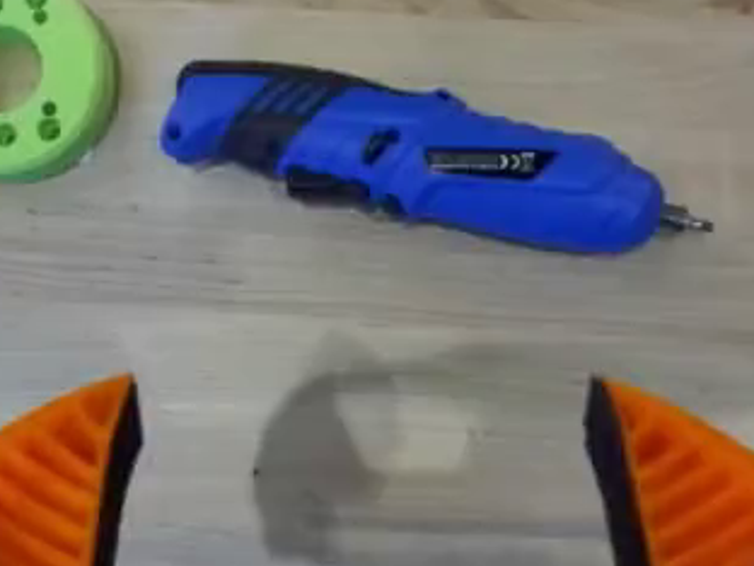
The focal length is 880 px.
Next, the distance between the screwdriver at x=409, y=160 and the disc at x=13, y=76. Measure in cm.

About 18.6 cm

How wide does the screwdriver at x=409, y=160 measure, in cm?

About 5.2 cm

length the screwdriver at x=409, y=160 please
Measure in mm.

About 218 mm

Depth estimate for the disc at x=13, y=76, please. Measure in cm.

About 39.1 cm

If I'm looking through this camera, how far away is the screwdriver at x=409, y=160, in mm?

About 344 mm

